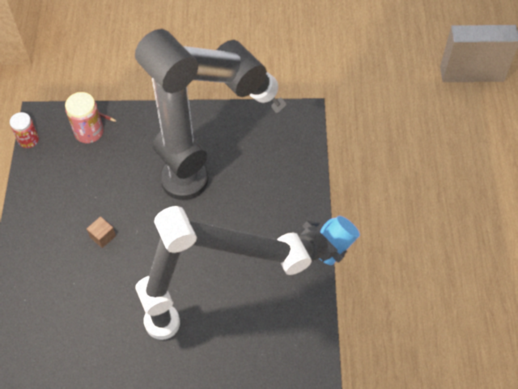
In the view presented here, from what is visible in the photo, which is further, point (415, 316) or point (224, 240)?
point (415, 316)

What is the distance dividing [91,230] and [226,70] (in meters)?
0.586

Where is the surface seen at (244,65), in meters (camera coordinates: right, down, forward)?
(-0.036, -0.331, 2.068)

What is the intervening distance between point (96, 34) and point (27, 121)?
5.377ft

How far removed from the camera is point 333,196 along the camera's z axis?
340.3cm

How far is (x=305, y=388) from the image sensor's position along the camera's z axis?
2034mm

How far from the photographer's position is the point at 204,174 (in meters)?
2.324

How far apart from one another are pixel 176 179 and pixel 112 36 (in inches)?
71.31

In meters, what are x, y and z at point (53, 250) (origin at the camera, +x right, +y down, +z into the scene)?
(-0.570, 0.156, 2.241)

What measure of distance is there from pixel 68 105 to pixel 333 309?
37.42 inches

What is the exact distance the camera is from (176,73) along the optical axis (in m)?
1.865

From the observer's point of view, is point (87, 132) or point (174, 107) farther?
point (87, 132)

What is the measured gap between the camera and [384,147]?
3527mm

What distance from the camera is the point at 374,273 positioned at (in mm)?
3218

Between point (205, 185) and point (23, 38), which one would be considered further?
point (23, 38)

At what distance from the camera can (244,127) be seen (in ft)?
8.039

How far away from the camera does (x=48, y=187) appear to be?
234.8 cm
